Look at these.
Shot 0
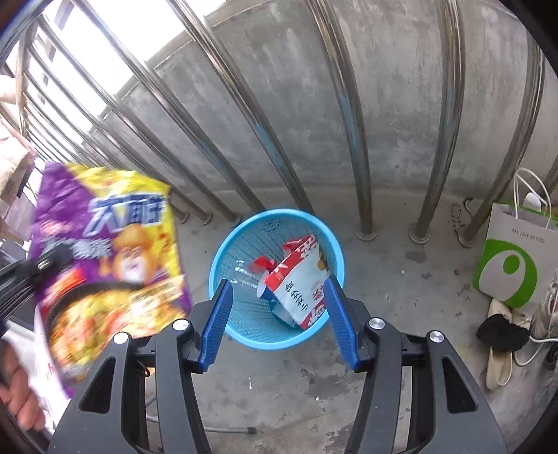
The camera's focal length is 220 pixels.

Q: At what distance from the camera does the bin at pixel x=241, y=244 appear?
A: 43.7cm.
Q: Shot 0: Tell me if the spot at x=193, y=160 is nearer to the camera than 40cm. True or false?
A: False.
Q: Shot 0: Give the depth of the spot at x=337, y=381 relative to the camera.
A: 39.0cm.
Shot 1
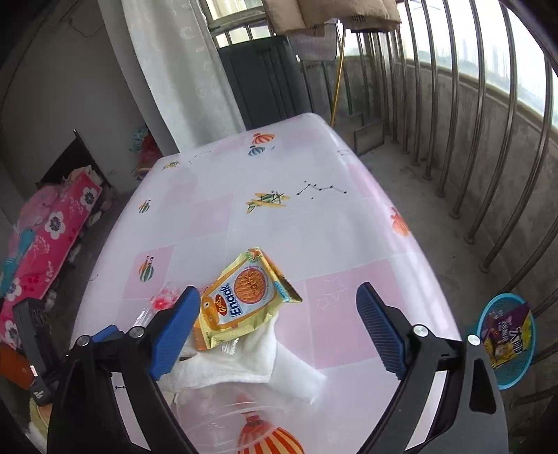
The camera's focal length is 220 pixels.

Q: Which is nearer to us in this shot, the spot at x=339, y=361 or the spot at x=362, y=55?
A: The spot at x=339, y=361.
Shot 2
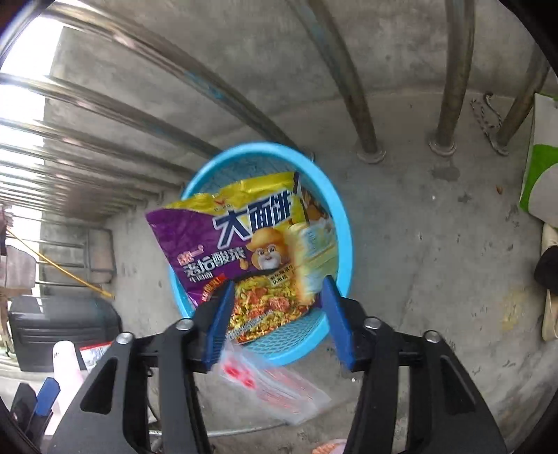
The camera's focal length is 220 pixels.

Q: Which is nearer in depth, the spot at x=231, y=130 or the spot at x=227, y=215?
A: The spot at x=227, y=215.
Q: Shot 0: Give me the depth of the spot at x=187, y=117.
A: 34.7cm.
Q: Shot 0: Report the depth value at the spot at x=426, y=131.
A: 35.0cm.
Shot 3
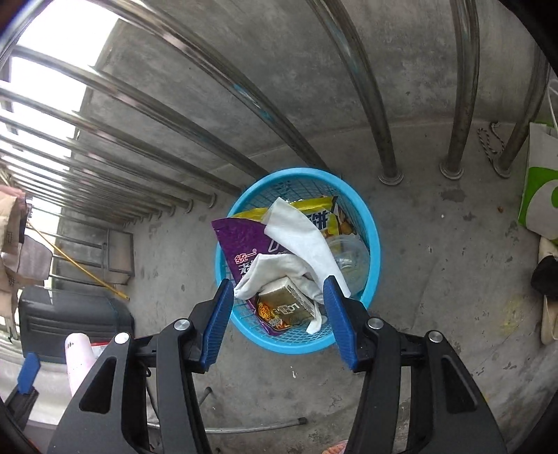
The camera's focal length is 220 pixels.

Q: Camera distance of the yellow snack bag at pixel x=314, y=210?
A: 27.5cm.
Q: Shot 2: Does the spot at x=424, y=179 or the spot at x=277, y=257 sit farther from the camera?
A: The spot at x=424, y=179.
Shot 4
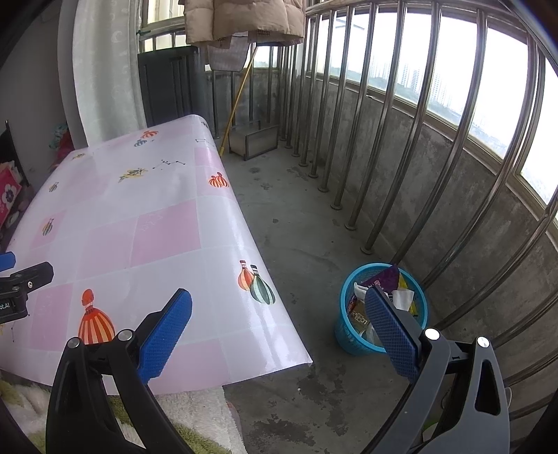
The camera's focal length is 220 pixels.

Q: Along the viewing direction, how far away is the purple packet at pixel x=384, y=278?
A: 48.5cm.
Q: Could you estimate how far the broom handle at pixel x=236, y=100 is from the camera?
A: 126.5cm.
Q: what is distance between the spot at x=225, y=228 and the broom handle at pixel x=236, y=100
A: 136.0cm.
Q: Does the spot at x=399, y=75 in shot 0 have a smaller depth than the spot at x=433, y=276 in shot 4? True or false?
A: True.
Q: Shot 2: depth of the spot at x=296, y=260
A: 24.7cm.
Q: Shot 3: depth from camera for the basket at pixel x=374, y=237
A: 21.1cm.
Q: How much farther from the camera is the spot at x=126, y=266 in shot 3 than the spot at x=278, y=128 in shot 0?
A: 59.9cm.
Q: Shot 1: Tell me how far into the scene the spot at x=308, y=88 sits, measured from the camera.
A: 136.5cm.
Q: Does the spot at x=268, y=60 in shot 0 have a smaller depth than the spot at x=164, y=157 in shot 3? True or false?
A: True.
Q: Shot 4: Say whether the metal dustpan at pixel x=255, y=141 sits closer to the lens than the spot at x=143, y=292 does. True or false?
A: False.
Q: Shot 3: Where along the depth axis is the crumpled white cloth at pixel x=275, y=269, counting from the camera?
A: 28.4cm.
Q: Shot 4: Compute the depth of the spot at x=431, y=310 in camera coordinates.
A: 64.9cm.
